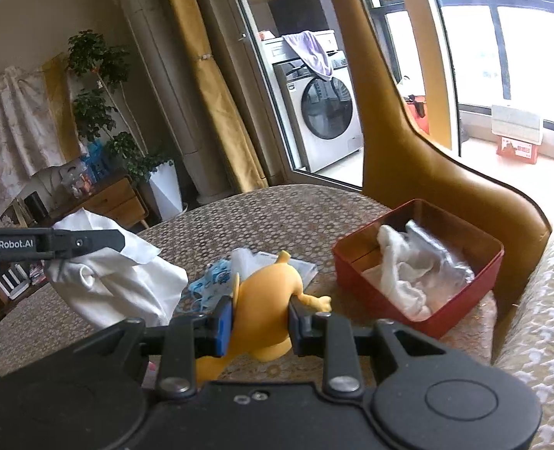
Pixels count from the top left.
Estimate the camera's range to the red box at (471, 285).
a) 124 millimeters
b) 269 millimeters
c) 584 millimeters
b) 269 millimeters

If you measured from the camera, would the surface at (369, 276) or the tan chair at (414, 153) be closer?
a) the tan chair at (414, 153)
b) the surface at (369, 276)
b) the surface at (369, 276)

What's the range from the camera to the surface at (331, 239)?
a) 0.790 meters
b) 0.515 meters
b) 0.515 meters

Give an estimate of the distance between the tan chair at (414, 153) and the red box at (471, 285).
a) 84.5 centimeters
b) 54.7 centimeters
b) 54.7 centimeters

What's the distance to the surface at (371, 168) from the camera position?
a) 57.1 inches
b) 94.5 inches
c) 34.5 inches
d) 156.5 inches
c) 34.5 inches

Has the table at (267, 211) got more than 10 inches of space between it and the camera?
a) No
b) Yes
b) Yes

